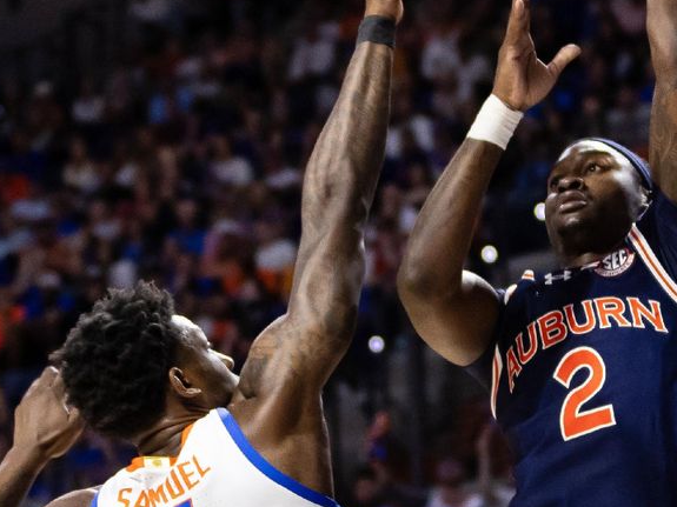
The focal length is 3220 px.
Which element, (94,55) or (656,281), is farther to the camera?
(94,55)

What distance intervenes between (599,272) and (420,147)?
1567 centimetres

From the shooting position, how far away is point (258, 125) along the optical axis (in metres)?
26.6

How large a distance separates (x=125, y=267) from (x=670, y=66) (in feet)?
58.1

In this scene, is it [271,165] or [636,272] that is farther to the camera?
[271,165]

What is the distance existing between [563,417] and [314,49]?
20.7 metres

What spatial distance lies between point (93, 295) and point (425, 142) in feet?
8.76

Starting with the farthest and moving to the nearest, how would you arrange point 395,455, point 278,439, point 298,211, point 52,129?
point 52,129, point 298,211, point 395,455, point 278,439

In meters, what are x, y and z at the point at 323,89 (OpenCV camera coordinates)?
(-0.13, -1.35, 26.63)

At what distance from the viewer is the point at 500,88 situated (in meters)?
7.35

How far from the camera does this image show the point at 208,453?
6.66 meters

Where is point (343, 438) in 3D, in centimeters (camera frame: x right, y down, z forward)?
(3, 110, 1918)

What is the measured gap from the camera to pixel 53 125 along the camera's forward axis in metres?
30.1

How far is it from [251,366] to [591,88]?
609 inches

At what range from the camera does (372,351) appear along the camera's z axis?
19.8 meters

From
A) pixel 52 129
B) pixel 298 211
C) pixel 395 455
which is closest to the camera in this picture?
pixel 395 455

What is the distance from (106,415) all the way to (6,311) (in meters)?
17.7

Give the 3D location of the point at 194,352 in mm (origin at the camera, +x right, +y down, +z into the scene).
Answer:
(-316, 217, 7074)

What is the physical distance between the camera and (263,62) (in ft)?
92.6

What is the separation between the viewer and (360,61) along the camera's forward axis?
276 inches

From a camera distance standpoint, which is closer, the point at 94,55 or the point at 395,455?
the point at 395,455

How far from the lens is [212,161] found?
26.1 meters

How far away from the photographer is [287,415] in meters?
6.52
